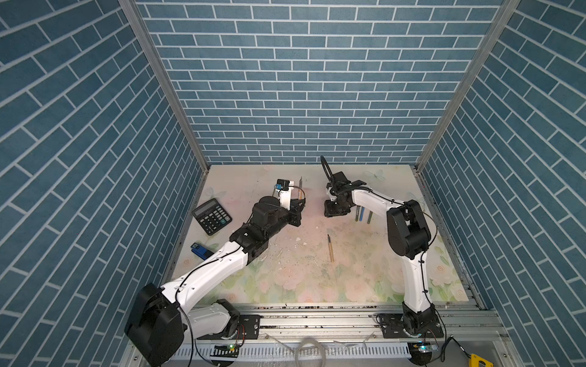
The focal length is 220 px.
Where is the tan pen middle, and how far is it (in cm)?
(329, 242), 95.0 cm
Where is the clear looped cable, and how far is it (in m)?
(315, 341), 0.740 m
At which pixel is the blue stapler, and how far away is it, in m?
(197, 249), 0.900 m
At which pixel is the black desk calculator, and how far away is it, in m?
(211, 215), 1.007 m
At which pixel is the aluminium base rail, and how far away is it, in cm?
(311, 332), 74.6 cm
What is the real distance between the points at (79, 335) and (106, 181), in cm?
39.4
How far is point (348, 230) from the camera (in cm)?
99.4
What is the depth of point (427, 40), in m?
0.802
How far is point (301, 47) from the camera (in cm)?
81.1
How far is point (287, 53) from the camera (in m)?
0.831
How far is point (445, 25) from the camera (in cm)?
76.8
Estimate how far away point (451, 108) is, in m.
0.985
